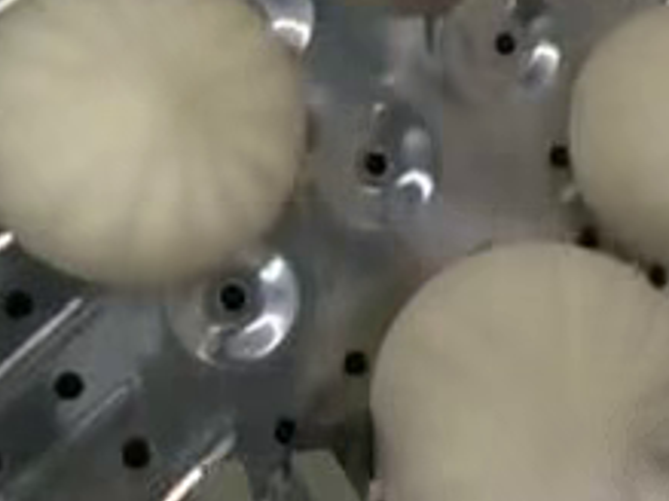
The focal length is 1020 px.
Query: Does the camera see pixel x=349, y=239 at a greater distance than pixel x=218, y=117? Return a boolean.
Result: True
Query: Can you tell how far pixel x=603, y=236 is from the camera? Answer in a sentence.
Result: The range from the camera to pixel x=603, y=236 is 27.6 cm.
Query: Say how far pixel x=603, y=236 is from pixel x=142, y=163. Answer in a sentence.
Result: The straight-line distance between pixel x=603, y=236 and pixel x=142, y=163 is 12.9 cm.
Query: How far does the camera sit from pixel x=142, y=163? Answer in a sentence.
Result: Pixel x=142, y=163 lies at roughly 21.9 cm from the camera.
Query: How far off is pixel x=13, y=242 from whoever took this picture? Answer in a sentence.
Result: The camera depth at pixel x=13, y=242 is 26.0 cm.
